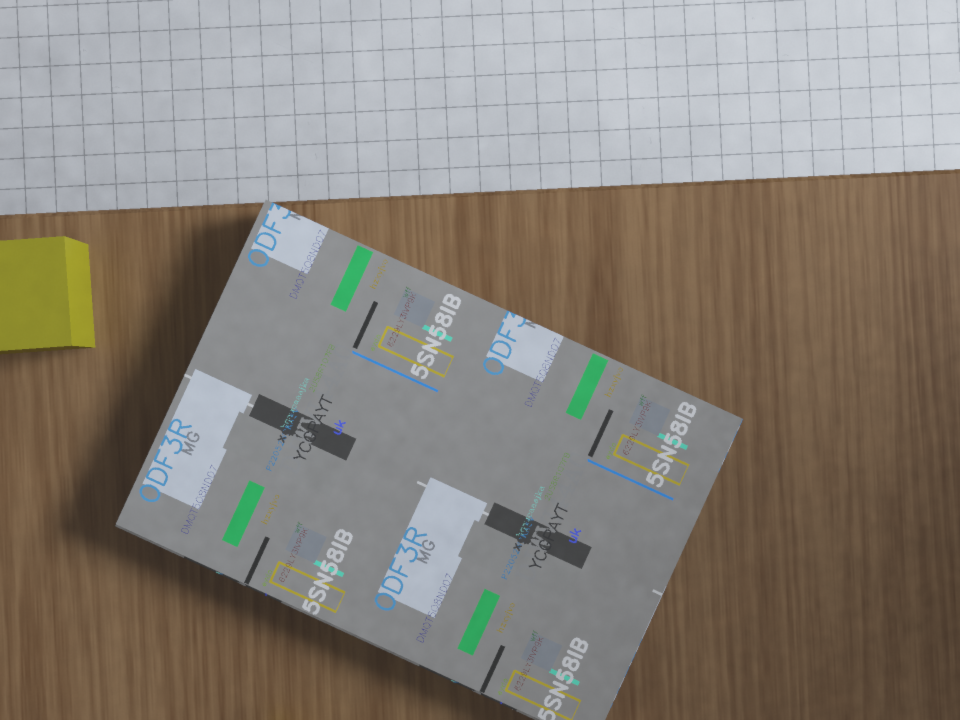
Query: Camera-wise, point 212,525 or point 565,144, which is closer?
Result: Point 212,525
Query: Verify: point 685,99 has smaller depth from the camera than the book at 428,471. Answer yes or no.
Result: No
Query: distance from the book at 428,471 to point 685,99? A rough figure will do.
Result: 0.73 m
